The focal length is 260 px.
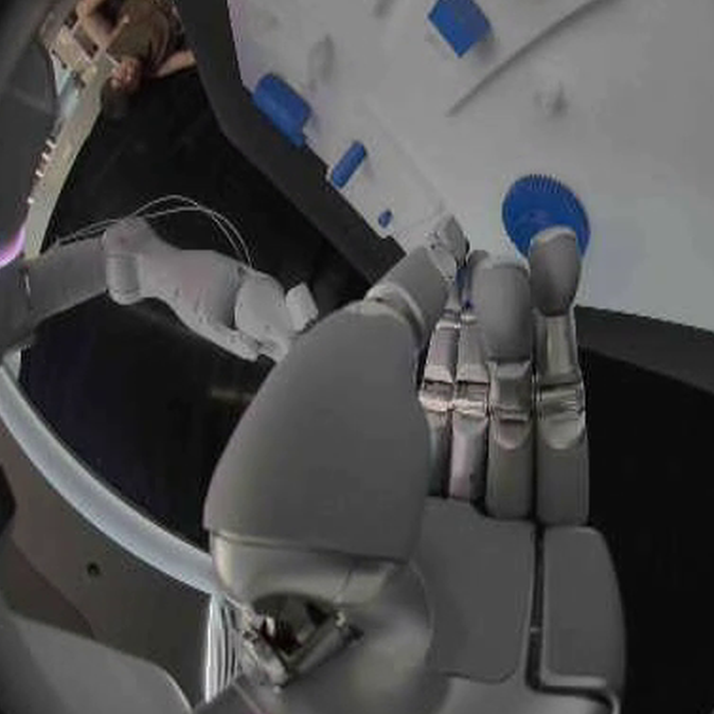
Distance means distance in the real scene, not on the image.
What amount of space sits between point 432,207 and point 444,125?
8.1 cm

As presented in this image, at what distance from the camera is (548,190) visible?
10.3 cm

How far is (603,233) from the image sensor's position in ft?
0.32

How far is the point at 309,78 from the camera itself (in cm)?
15.6

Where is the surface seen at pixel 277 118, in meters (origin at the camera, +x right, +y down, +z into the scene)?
(-0.088, -0.191, 0.213)

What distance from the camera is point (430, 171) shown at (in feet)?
0.58

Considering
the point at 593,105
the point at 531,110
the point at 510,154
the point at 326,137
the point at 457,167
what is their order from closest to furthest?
the point at 593,105
the point at 531,110
the point at 510,154
the point at 457,167
the point at 326,137

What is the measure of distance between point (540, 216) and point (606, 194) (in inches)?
1.65

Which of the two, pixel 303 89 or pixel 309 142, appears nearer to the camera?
pixel 303 89

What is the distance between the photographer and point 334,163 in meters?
0.27

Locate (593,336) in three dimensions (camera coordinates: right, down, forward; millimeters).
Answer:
(230, -15, 179)

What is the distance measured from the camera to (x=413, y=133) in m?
0.15

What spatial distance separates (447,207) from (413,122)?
0.241ft

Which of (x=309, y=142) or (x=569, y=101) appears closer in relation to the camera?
(x=569, y=101)

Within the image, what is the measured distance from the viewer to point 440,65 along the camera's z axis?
9.6 centimetres

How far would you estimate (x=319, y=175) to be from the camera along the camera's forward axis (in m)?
0.37

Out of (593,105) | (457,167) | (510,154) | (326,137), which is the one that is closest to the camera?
(593,105)

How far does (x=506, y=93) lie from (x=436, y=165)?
0.271 feet

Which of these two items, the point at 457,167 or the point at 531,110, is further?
the point at 457,167

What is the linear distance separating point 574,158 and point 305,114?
0.24 metres

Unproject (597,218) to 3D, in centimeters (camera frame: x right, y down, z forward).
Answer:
(13.6, -6.4, 9.5)

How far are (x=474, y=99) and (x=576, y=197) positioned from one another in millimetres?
75

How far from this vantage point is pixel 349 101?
171mm
